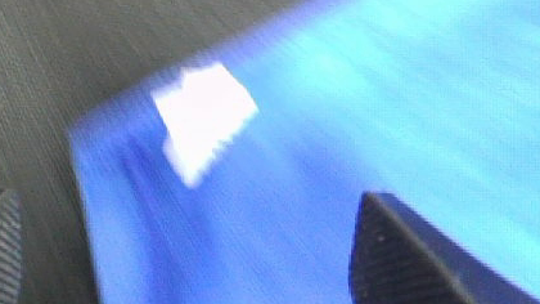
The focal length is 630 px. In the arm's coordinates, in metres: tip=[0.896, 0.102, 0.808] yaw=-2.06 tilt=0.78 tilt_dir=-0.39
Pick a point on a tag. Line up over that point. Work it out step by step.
Tag: at (202, 117)
Spot straight below the gripper: (205, 274)
Gap right in the image: about 0.000 m
Gap up in the image: about 0.047 m
Image right, in the arm's axes = (cos(yaw), sin(yaw)) = (cos(-2.06), sin(-2.06)) = (-0.470, -0.883)
Image up, in the arm's axes = (-sin(yaw), cos(yaw)) = (0.883, -0.470)
Move = gap right * image right + gap up * image up = 0.000 * (-0.470, -0.883) + 0.047 * (0.883, -0.470) = (0.042, -0.022) m
Target = tip + move = (0.896, 0.102) + (0.042, -0.022) = (0.938, 0.080) m
Distance to move = sqrt(0.042^2 + (-0.022)^2) = 0.047 m
Lined up before moving (within 0.02 m)? 0.047 >= 0.02, so no
